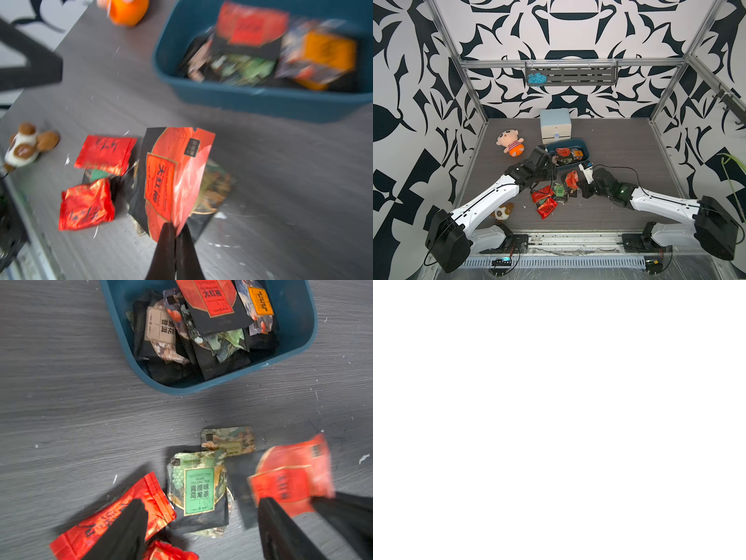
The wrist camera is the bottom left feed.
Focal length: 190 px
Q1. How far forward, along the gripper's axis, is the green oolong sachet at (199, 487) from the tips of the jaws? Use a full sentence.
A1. The forward distance from the fingertips along the tool axis to the green oolong sachet at (199, 487) is 10.0 cm.

